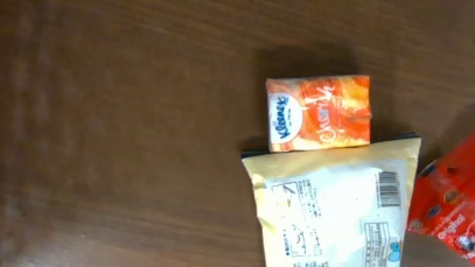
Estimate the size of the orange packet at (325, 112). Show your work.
Real size ≈ 7.3 cm
Endpoints: (269, 115), (369, 110)
Apparent size = √((369 − 269)² + (115 − 110)²) = 100 px
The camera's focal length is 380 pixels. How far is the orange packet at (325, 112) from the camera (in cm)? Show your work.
Depth = focal length × real size / apparent size = 380 × 7.3 / 100 = 27.7 cm
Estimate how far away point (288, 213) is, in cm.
27.8
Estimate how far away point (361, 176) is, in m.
0.269
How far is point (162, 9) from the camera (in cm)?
28.9
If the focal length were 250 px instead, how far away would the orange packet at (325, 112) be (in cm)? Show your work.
Depth = focal length × real size / apparent size = 250 × 7.3 / 100 = 18.2 cm
